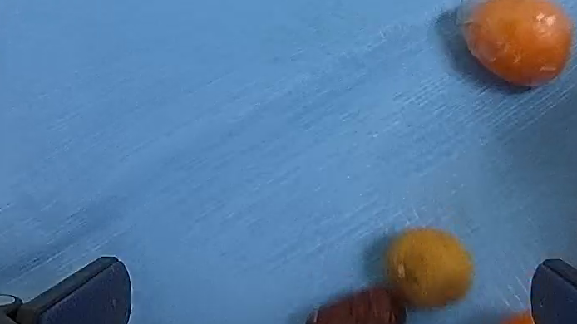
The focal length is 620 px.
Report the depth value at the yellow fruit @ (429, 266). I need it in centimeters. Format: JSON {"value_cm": 18.2}
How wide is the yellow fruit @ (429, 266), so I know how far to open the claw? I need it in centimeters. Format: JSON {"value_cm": 2.7}
